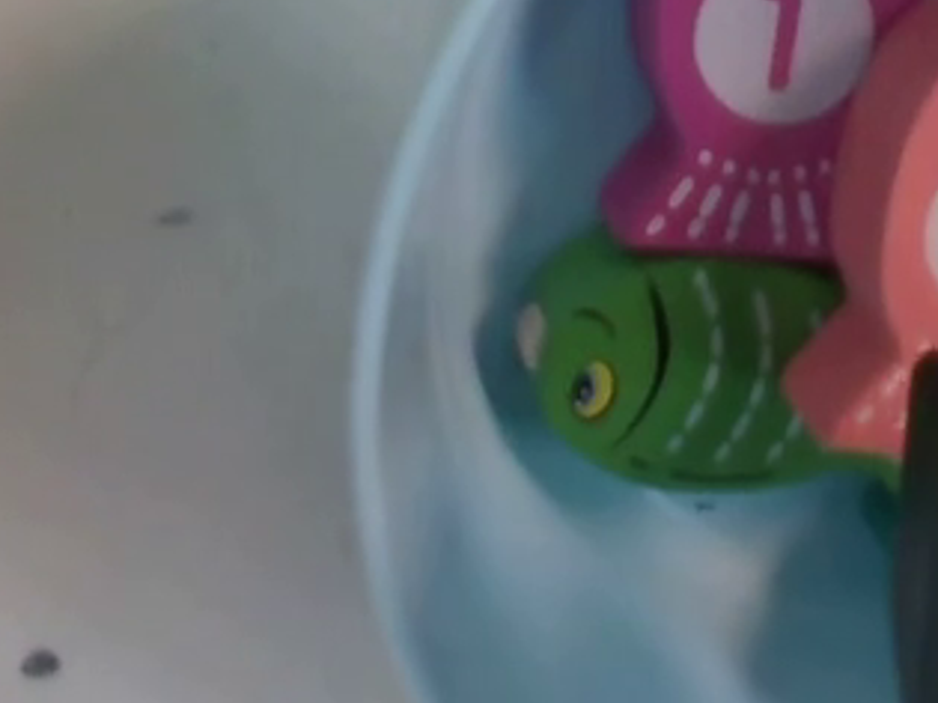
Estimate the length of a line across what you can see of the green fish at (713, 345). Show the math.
Physical size ~ 1.9 cm
Endpoints: (689, 489), (728, 260)
Size in the image = sqrt((728 - 689)**2 + (489 - 260)**2) = 232 px
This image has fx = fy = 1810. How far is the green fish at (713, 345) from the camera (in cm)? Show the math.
Distance from the camera = focal length * physical size / size in the image = 1810 * 1.9 / 232 = 14.8 cm
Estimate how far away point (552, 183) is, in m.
0.153
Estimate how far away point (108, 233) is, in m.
0.169
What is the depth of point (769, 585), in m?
0.168
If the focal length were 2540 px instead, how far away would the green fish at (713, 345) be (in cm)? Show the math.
Distance from the camera = focal length * physical size / size in the image = 2540 * 1.9 / 232 = 20.8 cm
